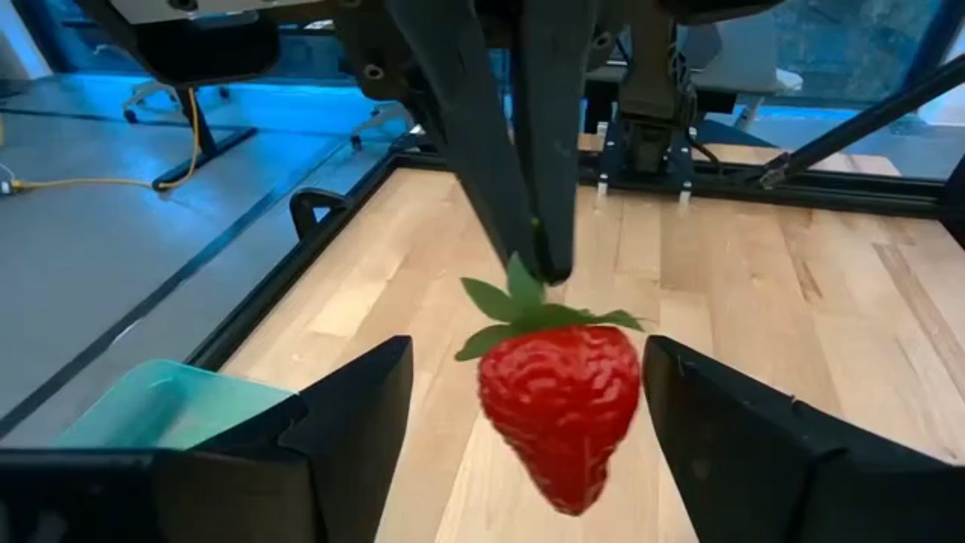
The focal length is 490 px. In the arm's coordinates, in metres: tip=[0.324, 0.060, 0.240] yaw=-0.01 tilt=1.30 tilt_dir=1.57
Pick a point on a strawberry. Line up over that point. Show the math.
Strawberry: at (561, 395)
Spot straight below the gripper: (531, 363)
Offset right in the picture ≈ 0.004 m
Offset up in the picture ≈ -0.017 m
Picture right, in the arm's axes = (cos(yaw), sin(yaw)) = (cos(-0.01), sin(-0.01)) = (1.000, -0.010)
Picture up, in the arm's axes = (-sin(yaw), cos(yaw)) = (0.010, 1.000)
Move = offset right · picture right + offset up · picture up = 0.004 · (1.000, -0.010) + (-0.017) · (0.010, 1.000) = (0.004, -0.017) m
Goal = tip + move = (0.324, 0.060) + (0.004, -0.017) = (0.328, 0.043) m
Length of the move = √(0.004² + (-0.017)²) = 0.017 m
Lined up before the move (within 0.02 m)? 0.017 < 0.02, so yes
